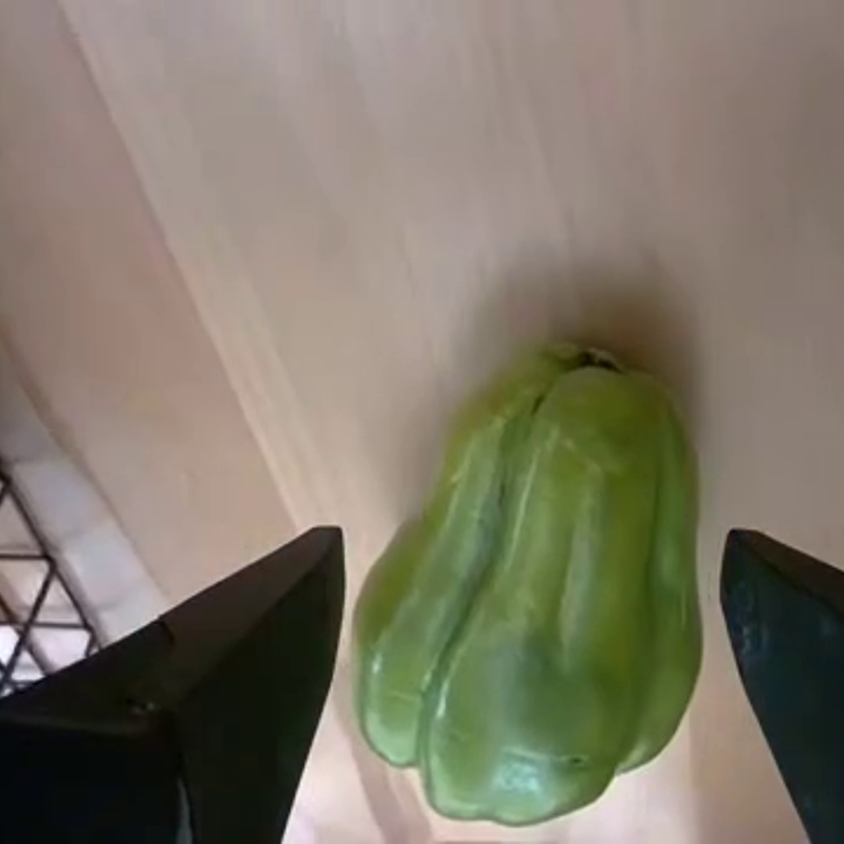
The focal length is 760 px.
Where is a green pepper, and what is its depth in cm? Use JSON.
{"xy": [535, 587], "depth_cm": 13.1}
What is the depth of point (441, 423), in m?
0.170
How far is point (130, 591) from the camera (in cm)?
21.5
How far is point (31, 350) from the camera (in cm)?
17.0
